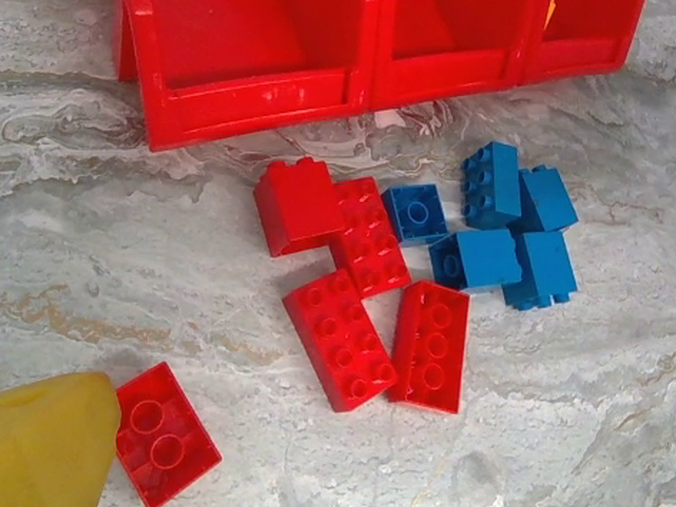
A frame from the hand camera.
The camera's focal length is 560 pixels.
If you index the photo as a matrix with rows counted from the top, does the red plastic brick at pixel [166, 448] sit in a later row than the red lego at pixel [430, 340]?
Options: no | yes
yes
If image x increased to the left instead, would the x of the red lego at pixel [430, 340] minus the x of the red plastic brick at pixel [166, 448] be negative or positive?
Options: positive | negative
negative
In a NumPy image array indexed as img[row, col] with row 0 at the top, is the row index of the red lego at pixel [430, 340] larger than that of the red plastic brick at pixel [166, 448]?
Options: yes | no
no
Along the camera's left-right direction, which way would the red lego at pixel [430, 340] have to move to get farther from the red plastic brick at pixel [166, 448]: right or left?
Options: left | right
right
